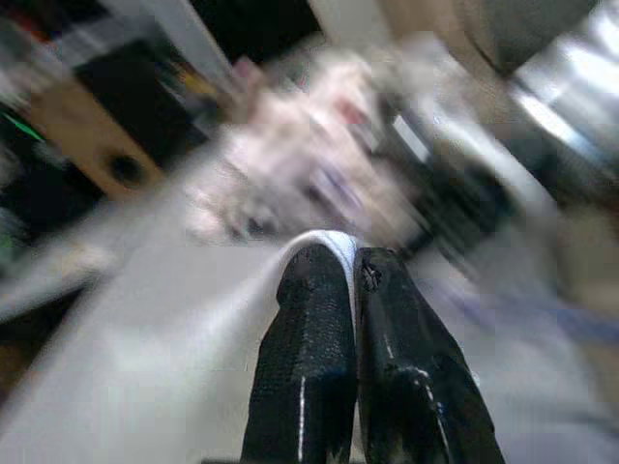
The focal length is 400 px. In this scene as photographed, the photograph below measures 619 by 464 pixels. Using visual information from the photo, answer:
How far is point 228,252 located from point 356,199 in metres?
0.236

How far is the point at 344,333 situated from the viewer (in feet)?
0.212

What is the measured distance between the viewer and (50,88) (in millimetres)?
919

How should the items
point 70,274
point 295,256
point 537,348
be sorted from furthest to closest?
1. point 70,274
2. point 537,348
3. point 295,256

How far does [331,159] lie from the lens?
436mm

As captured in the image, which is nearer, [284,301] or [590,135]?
[284,301]

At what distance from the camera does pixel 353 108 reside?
53.1cm

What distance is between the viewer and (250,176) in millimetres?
529

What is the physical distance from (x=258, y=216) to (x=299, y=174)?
10.2 cm

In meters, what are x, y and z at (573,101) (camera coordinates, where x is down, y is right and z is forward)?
(-0.061, 0.123, 0.182)

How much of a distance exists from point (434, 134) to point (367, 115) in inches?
13.93

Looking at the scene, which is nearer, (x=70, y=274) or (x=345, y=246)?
(x=345, y=246)

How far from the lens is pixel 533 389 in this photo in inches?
9.08

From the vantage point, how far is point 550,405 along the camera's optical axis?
8.67 inches

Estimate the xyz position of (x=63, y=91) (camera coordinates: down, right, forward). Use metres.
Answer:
(-0.334, -0.584, 0.919)

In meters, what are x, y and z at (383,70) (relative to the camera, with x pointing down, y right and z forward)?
(-0.224, 0.100, 0.537)

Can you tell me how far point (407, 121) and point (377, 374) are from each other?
0.574 feet

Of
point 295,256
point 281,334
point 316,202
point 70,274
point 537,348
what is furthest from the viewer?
point 70,274

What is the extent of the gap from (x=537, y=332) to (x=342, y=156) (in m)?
0.259

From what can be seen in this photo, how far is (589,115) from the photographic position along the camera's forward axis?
17.9 centimetres

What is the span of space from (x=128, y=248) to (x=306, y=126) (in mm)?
526

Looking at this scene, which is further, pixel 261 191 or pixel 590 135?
pixel 261 191

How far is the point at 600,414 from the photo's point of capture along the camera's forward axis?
207 millimetres
